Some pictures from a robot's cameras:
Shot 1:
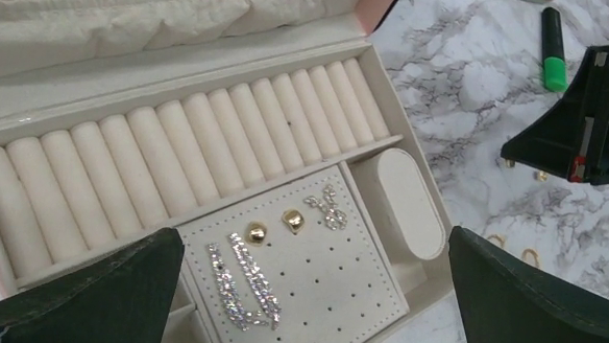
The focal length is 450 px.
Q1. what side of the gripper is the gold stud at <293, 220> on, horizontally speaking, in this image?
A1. Left

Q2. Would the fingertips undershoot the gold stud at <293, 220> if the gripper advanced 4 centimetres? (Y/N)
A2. Y

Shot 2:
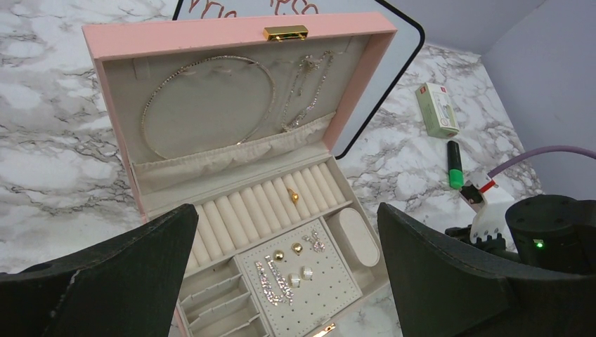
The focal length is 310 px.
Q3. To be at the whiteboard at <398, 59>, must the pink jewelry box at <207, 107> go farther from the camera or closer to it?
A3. Farther

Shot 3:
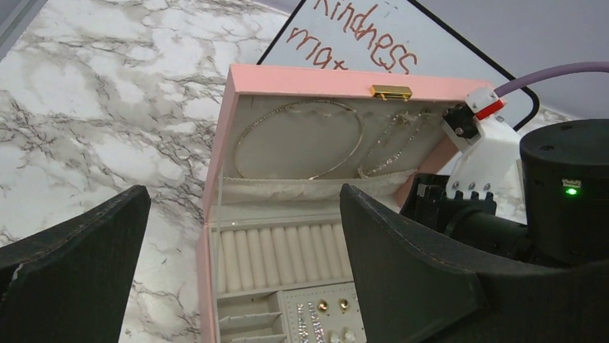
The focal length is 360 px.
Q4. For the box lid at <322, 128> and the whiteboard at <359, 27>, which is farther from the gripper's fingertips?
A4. The whiteboard

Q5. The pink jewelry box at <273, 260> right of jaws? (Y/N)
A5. Y

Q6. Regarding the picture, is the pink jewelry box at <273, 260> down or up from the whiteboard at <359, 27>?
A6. Down

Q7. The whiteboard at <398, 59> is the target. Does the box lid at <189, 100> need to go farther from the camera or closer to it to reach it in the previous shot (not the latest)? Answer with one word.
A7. Farther

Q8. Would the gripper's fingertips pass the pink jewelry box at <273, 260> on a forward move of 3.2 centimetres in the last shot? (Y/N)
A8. N

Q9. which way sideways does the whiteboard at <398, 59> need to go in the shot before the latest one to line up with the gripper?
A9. Left

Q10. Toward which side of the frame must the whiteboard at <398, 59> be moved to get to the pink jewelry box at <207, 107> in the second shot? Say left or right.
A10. Left

